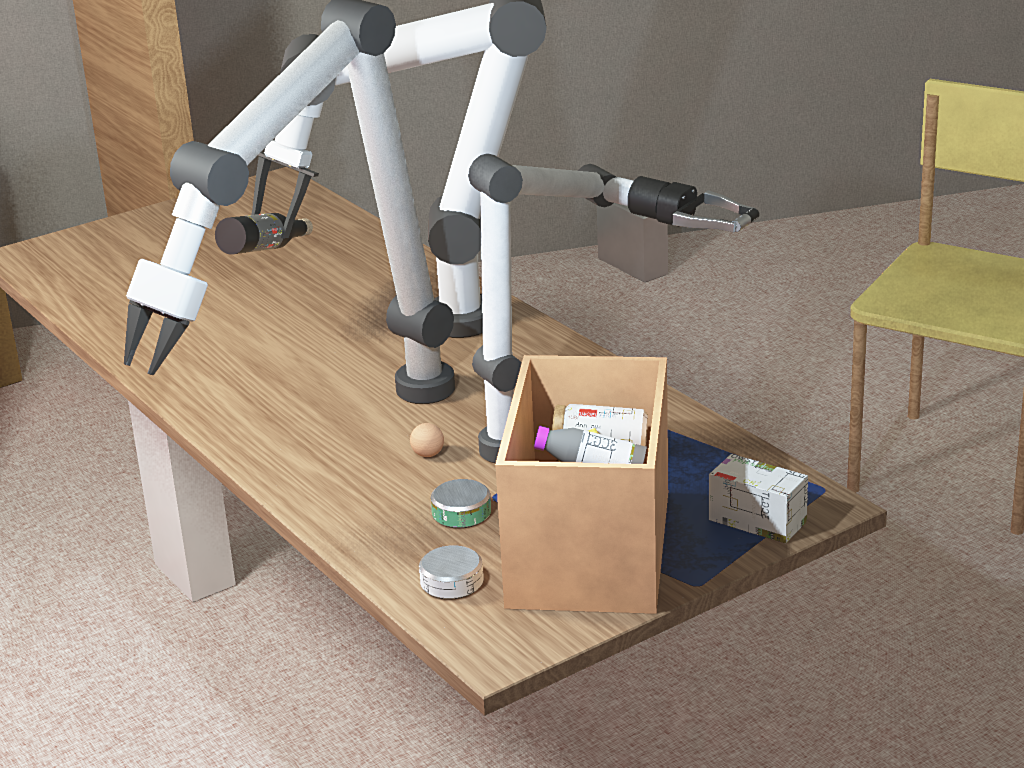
how far is the ball seen at [427, 440] from the can seen at [461, 503] in real life
a: 0.19 metres
b: 0.29 metres
c: 0.12 metres
d: 0.44 metres
a: 0.19 metres
From the camera, how far is the ball seen at [427, 440]?
a: 1.27 metres
b: 2.78 metres
b: 2.78 metres
How much further from the lens than the can seen at [461, 503] is the bottle seen at [257, 232]?
a: 0.41 metres
b: 0.68 metres
c: 0.24 metres
a: 0.41 metres
Identify the one closer to the camera: the point at [415, 401] or the point at [753, 665].
a: the point at [753, 665]
b: the point at [415, 401]
b: the point at [415, 401]
What's the distance to the point at [605, 589] from the camera position?
a: 5.59 metres
b: 2.42 metres
c: 1.59 metres
d: 3.68 metres
b: 2.42 metres
Distance of the point at [311, 597] from the lens?
a: 8.35 metres
b: 3.97 metres
c: 17.57 metres
b: 3.97 metres
What's the distance to the point at [595, 19] from the camera position?
a: 5.19 metres
b: 2.75 metres
a: 5.19 metres
From the camera, how far is the point at [351, 5]?
a: 2.63 metres
b: 5.63 metres
c: 1.23 metres
a: 2.63 metres
